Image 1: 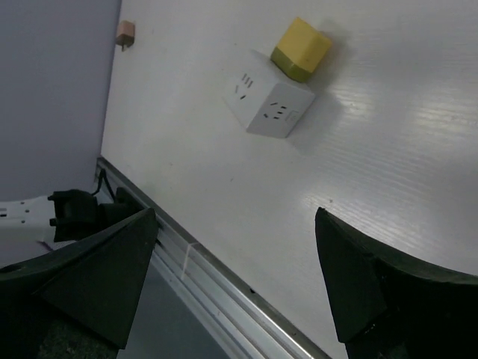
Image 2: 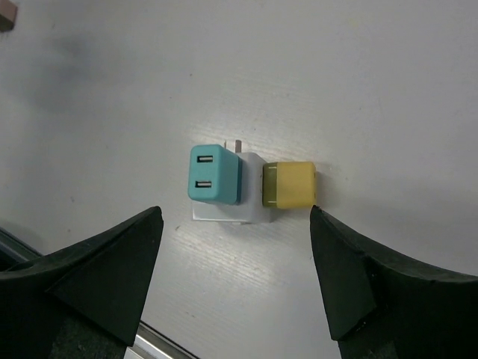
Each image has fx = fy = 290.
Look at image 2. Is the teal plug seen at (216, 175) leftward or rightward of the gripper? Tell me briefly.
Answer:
Easy: left.
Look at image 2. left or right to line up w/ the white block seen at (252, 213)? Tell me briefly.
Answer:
From what I can see, right.
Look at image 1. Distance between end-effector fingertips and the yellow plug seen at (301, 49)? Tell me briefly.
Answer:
About 0.185 meters from the yellow plug seen at (301, 49).
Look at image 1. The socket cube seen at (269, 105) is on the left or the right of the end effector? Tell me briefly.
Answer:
Right.
